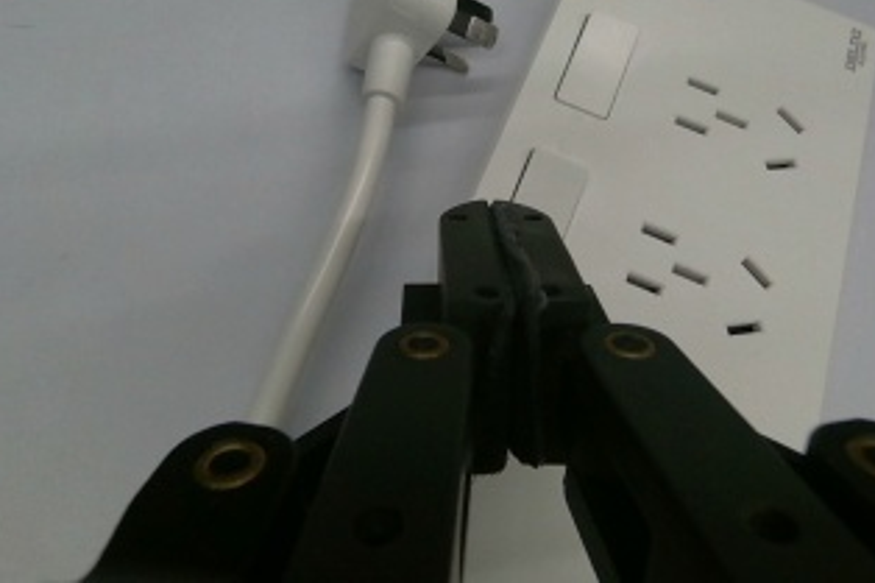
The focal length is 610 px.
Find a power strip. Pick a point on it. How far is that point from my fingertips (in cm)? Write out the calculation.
Where the fingertips would meet: at (502, 259), depth ≈ 11.2 cm
Power strip: at (723, 193), depth ≈ 14.1 cm
Ahead = object depth - fingertip depth = 14.1 - 11.2 = 2.9 cm
Right of the fingertips ≈ 5.4 cm
Down from the fingertips ≈ -1.5 cm
Total distance = √(ahead² + right² + down²) = √(2.9² + 5.4² + (-1.5)²) = 6.3 cm
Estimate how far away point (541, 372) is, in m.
0.081
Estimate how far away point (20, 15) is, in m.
0.168
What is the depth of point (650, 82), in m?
0.150
